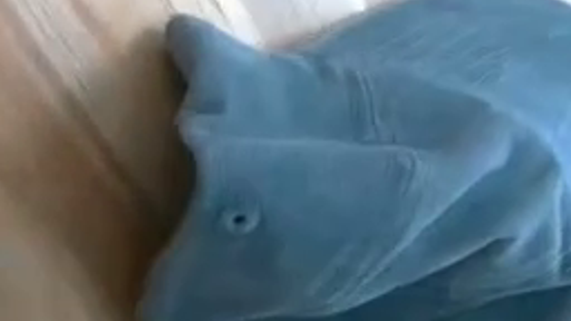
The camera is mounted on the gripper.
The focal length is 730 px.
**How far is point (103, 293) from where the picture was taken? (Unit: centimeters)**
18.5 centimeters

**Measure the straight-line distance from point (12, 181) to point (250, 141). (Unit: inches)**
2.3 inches

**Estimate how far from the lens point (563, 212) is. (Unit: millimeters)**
211 millimeters

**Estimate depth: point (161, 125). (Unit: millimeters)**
196 millimeters

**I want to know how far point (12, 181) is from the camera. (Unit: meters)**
0.167 meters

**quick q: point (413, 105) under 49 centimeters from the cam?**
yes

